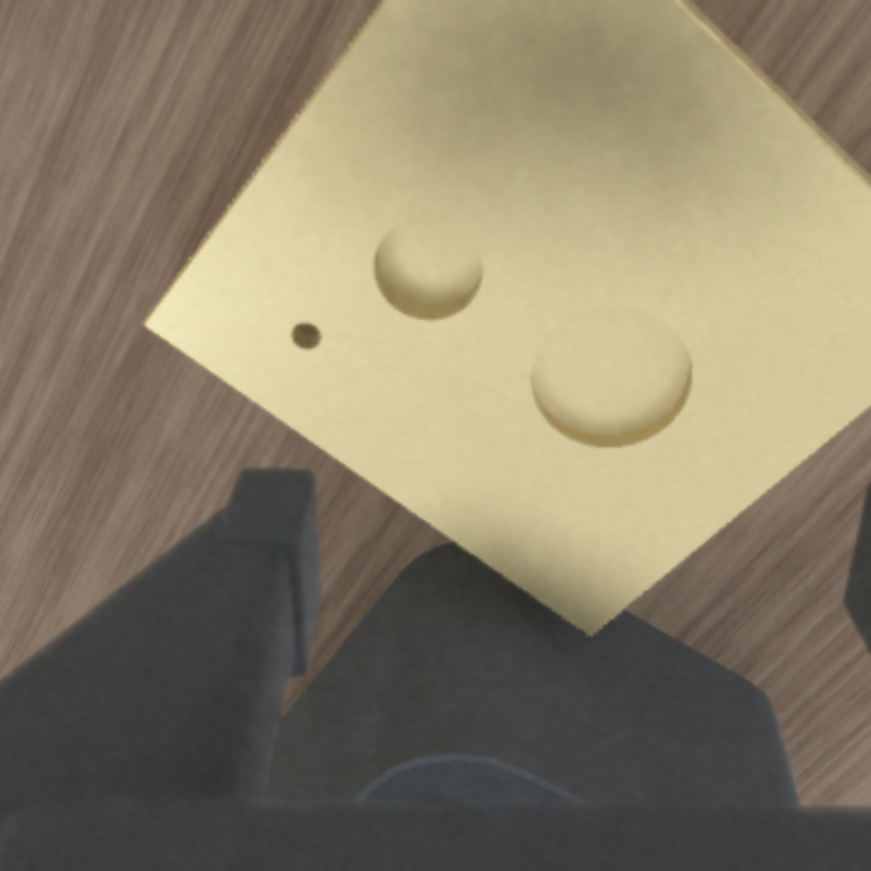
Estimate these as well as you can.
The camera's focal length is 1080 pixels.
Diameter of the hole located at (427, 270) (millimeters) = 19
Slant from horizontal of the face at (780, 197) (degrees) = 0
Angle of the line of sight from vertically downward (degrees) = 31
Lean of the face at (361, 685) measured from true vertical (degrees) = 0
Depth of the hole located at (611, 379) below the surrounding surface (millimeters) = 4
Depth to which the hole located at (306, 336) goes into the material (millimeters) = 6
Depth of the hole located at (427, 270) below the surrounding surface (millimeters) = 6
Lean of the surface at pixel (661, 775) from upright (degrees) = 0
